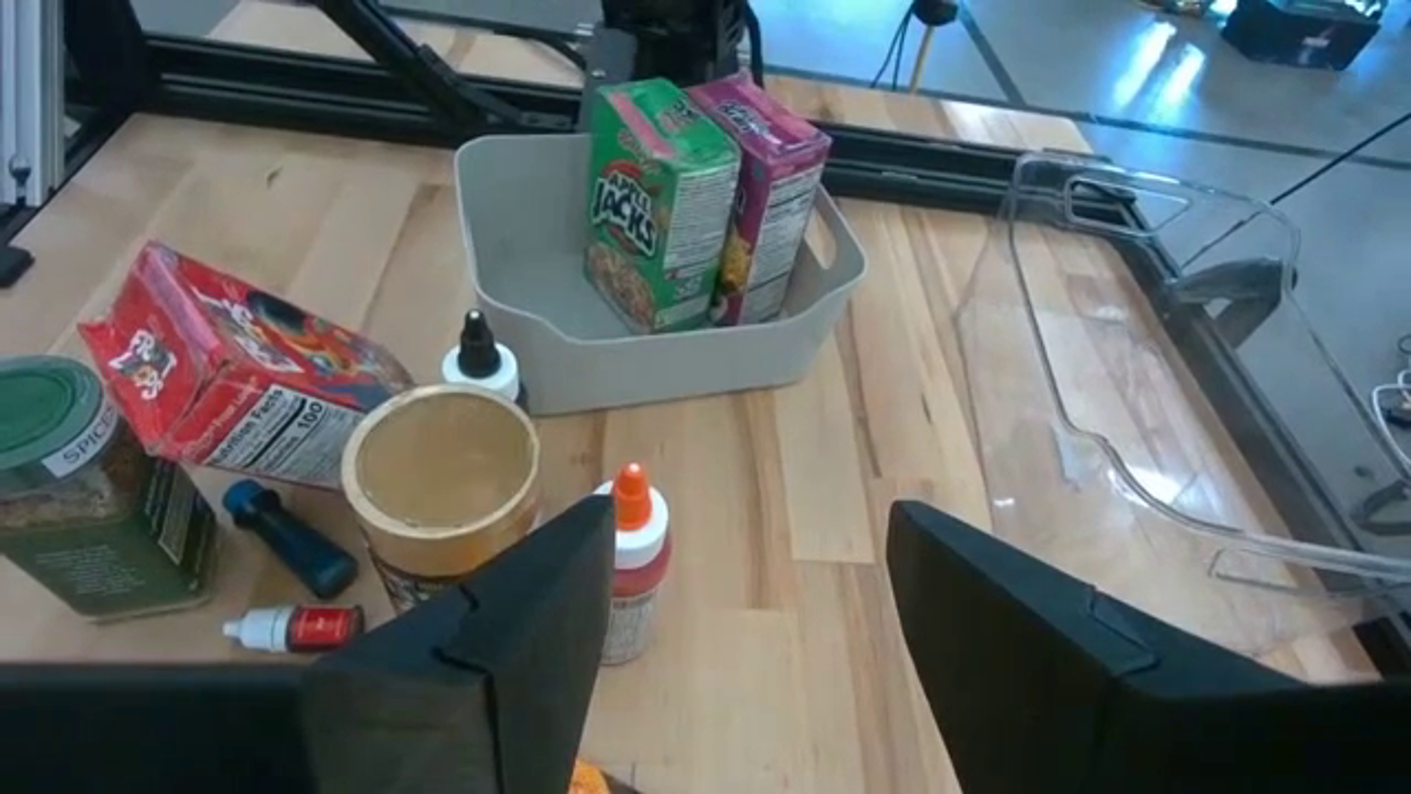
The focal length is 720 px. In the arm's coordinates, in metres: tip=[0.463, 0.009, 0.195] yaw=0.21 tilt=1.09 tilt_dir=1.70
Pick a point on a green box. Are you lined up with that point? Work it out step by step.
Green box: pixel (664, 175)
Spot straight below the gripper: below the picture
Gap right in the picture: about -0.014 m
Gap up in the picture: about 0.240 m
Picture right, in the arm's axes = (cos(yaw), sin(yaw)) = (cos(0.21), sin(0.21)) = (0.978, 0.208)
Picture up, in the arm's axes = (-sin(yaw), cos(yaw)) = (-0.208, 0.978)
Move = gap right * picture right + gap up * picture up = -0.014 * (0.978, 0.208) + 0.240 * (-0.208, 0.978) = (-0.064, 0.232) m
Target = tip + move = (0.463, 0.009) + (-0.064, 0.232) = (0.399, 0.241) m
Distance to move = sqrt((-0.064)^2 + 0.232^2) = 0.241 m
Lined up (within 0.02 m)? 0.241 >= 0.02, so no
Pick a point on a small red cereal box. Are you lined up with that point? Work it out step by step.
Small red cereal box: pixel (248, 384)
Spot straight below the gripper: below the picture
Gap right in the picture: about -0.141 m
Gap up in the picture: about 0.093 m
Picture right, in the arm's axes = (cos(yaw), sin(yaw)) = (cos(0.21), sin(0.21)) = (0.978, 0.208)
Picture up, in the arm's axes = (-sin(yaw), cos(yaw)) = (-0.208, 0.978)
Move = gap right * picture right + gap up * picture up = -0.141 * (0.978, 0.208) + 0.093 * (-0.208, 0.978) = (-0.157, 0.062) m
Target = tip + move = (0.463, 0.009) + (-0.157, 0.062) = (0.306, 0.071) m
Distance to move = sqrt((-0.157)^2 + 0.062^2) = 0.169 m
Lined up (within 0.02 m)? 0.169 >= 0.02, so no
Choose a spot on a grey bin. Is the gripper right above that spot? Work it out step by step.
Grey bin: pixel (589, 365)
Spot straight below the gripper: below the picture
Gap right in the picture: about -0.041 m
Gap up in the picture: about 0.189 m
Picture right, in the arm's axes = (cos(yaw), sin(yaw)) = (cos(0.21), sin(0.21)) = (0.978, 0.208)
Picture up, in the arm's axes = (-sin(yaw), cos(yaw)) = (-0.208, 0.978)
Move = gap right * picture right + gap up * picture up = -0.041 * (0.978, 0.208) + 0.189 * (-0.208, 0.978) = (-0.079, 0.176) m
Target = tip + move = (0.463, 0.009) + (-0.079, 0.176) = (0.384, 0.185) m
Distance to move = sqrt((-0.079)^2 + 0.176^2) = 0.193 m
Lined up (within 0.02 m)? 0.193 >= 0.02, so no
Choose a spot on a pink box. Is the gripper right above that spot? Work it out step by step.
Pink box: pixel (781, 142)
Spot straight below the gripper: below the picture
Gap right in the picture: about 0.041 m
Gap up in the picture: about 0.267 m
Picture right, in the arm's axes = (cos(yaw), sin(yaw)) = (cos(0.21), sin(0.21)) = (0.978, 0.208)
Picture up, in the arm's axes = (-sin(yaw), cos(yaw)) = (-0.208, 0.978)
Move = gap right * picture right + gap up * picture up = 0.041 * (0.978, 0.208) + 0.267 * (-0.208, 0.978) = (-0.015, 0.270) m
Target = tip + move = (0.463, 0.009) + (-0.015, 0.270) = (0.448, 0.279) m
Distance to move = sqrt((-0.015)^2 + 0.270^2) = 0.270 m
Lined up (within 0.02 m)? 0.270 >= 0.02, so no
